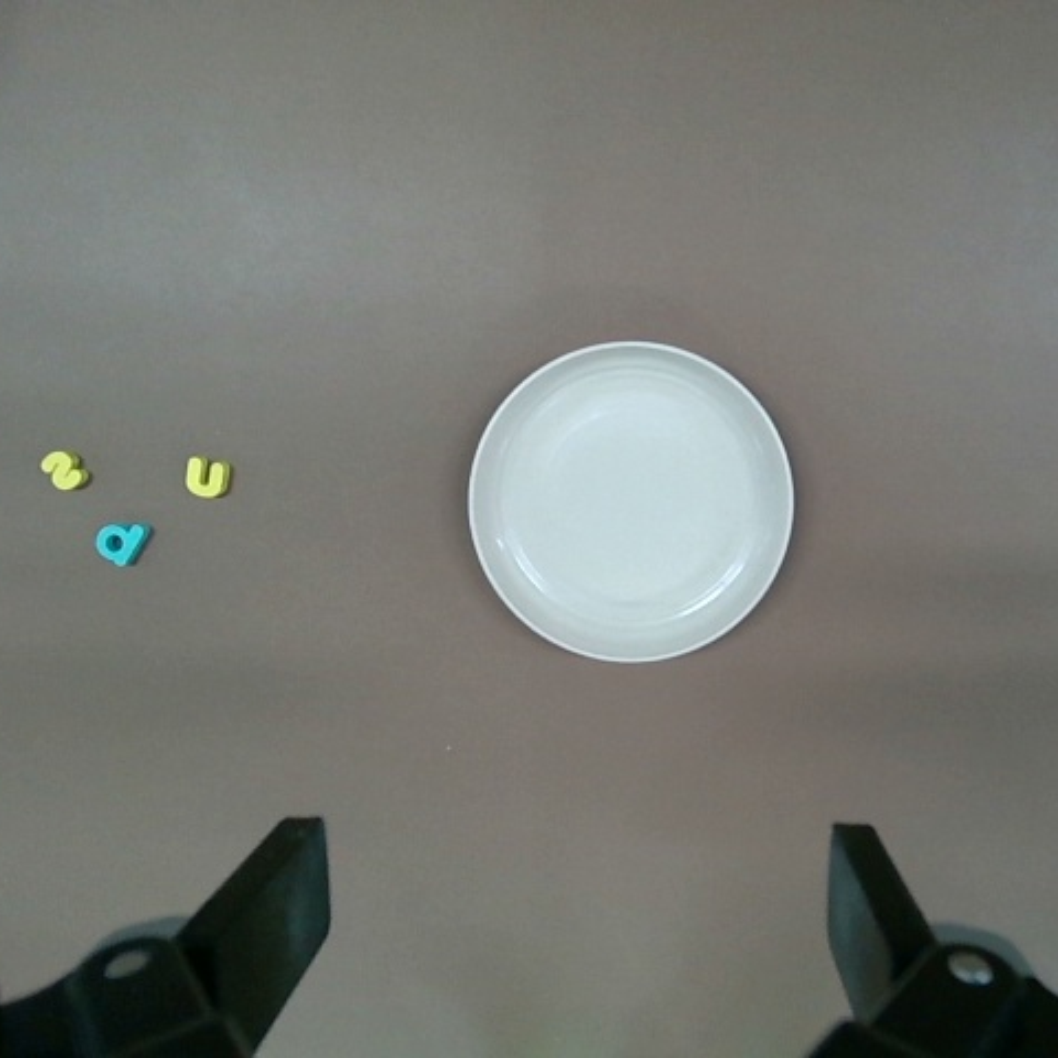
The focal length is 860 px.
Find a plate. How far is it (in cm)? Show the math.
Location: (629, 472)
Edges: (470, 501), (792, 501)
Apparent size = 792 - 470 = 322 px
Real size ≈ 19.7 cm
Distance from the camera = focal length * real size / apparent size = 860 * 19.7 / 322 = 52.6 cm
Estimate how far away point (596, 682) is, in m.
0.57
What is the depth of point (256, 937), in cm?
12.1
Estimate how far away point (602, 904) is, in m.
0.60
